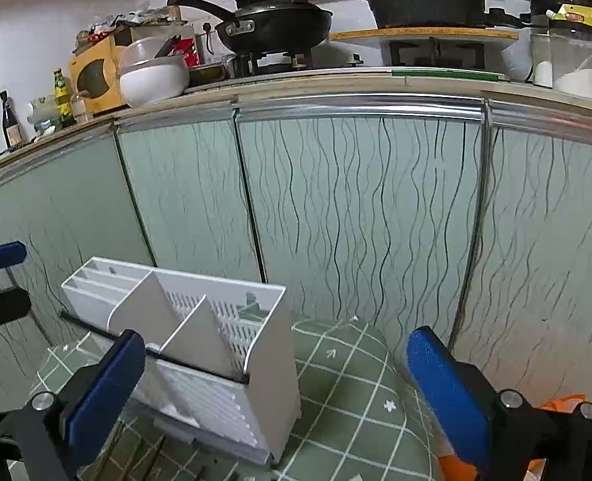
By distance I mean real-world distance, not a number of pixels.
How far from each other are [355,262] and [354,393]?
305 mm

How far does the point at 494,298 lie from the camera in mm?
491

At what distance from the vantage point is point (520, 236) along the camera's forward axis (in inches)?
16.64

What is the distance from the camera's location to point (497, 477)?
45 mm

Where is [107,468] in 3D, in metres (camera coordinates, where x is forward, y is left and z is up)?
(0.265, 0.216, -0.270)

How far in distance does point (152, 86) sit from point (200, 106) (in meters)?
0.188

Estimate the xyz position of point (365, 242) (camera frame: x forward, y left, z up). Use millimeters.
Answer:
(594, -129, -3)

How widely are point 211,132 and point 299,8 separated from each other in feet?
1.279

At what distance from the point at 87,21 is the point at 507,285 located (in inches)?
69.82

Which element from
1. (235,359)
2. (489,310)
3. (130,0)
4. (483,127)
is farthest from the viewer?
(130,0)

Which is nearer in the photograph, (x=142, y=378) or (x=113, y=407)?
(x=113, y=407)

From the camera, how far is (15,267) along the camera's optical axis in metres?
0.595

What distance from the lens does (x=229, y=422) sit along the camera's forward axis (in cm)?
24.8

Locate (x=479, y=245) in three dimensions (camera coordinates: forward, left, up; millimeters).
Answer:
(470, -298, -7)

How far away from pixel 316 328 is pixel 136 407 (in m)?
0.272

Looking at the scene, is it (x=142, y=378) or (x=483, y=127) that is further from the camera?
(x=483, y=127)

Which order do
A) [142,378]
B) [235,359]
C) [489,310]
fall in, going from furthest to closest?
1. [489,310]
2. [235,359]
3. [142,378]

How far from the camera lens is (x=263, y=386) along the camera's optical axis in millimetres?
230

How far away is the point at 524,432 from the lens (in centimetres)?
5.5

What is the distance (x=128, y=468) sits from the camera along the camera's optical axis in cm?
26.7

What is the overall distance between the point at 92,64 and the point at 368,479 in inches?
56.42

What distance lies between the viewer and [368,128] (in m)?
0.488

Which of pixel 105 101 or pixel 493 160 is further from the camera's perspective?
pixel 105 101
